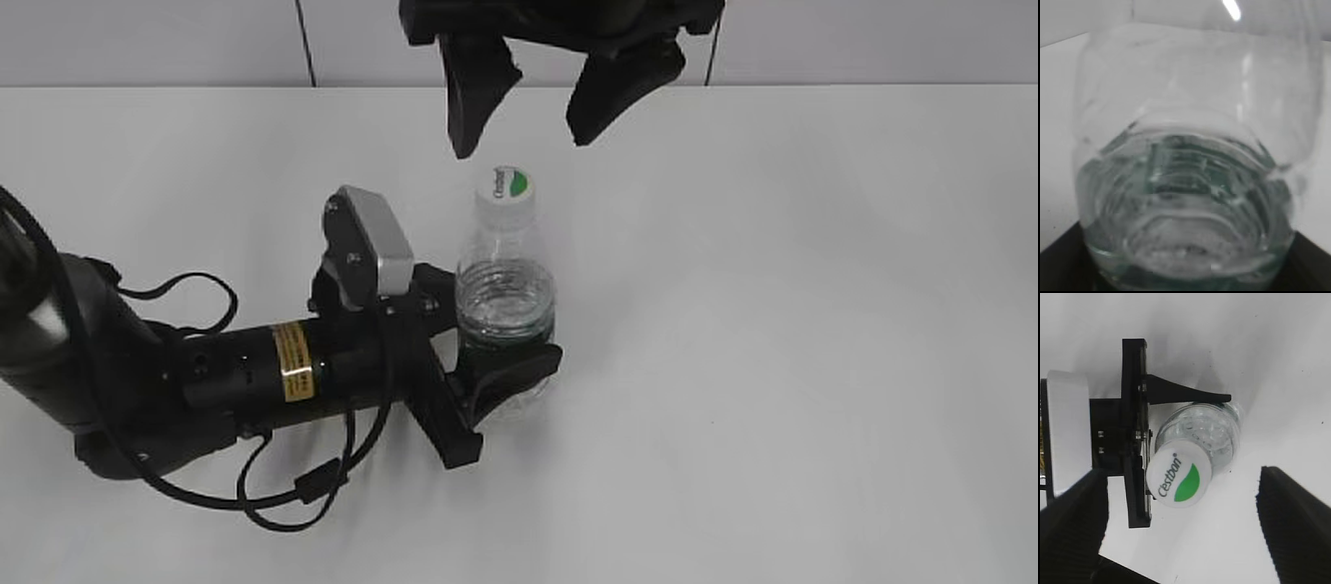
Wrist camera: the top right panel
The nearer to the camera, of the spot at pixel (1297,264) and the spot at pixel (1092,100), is the spot at pixel (1297,264).
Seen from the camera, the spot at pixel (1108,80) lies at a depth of 14.3 inches.
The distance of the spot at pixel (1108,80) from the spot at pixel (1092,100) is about 2.3 inches.
